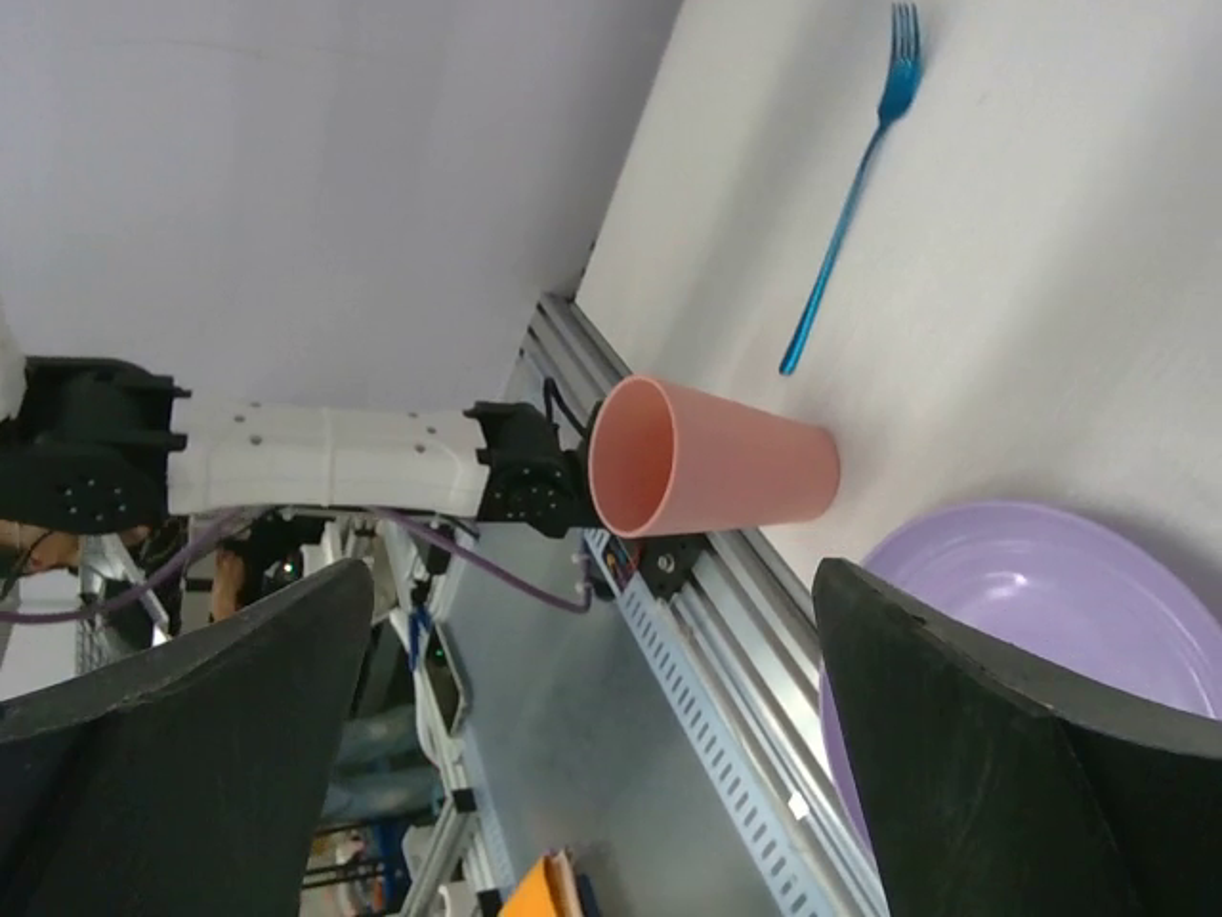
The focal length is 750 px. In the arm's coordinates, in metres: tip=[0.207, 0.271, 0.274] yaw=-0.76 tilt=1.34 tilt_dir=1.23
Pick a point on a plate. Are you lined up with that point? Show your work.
Plate: pixel (1028, 574)
Going straight down, the gripper lands at: (1175, 599)
Error right in the picture ≈ -0.060 m
Error up in the picture ≈ 0.014 m
Picture right, in the arm's axes = (cos(yaw), sin(yaw)) = (cos(-0.76), sin(-0.76)) = (0.725, -0.689)
Picture up, in the arm's axes = (-sin(yaw), cos(yaw)) = (0.689, 0.725)
Move = error right · picture right + error up · picture up = -0.060 · (0.725, -0.689) + 0.014 · (0.689, 0.725) = (-0.034, 0.051) m
Goal = tip + move = (0.207, 0.271) + (-0.034, 0.051) = (0.173, 0.322) m
Length of the move = √((-0.034)² + 0.051²) = 0.061 m
Lined up (within 0.02 m)? 0.061 ≥ 0.02, so no
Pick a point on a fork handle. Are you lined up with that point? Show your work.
Fork handle: pixel (795, 348)
Going straight down, the gripper lands at: (1175, 599)
Error right in the picture ≈ -0.192 m
Error up in the picture ≈ 0.165 m
Picture right, in the arm's axes = (cos(yaw), sin(yaw)) = (cos(-0.76), sin(-0.76)) = (0.725, -0.689)
Picture up, in the arm's axes = (-sin(yaw), cos(yaw)) = (0.689, 0.725)
Move = error right · picture right + error up · picture up = -0.192 · (0.725, -0.689) + 0.165 · (0.689, 0.725) = (-0.026, 0.252) m
Goal = tip + move = (0.207, 0.271) + (-0.026, 0.252) = (0.181, 0.523) m
Length of the move = √((-0.026)² + 0.252²) = 0.253 m
Lined up (within 0.02 m)? 0.253 ≥ 0.02, so no
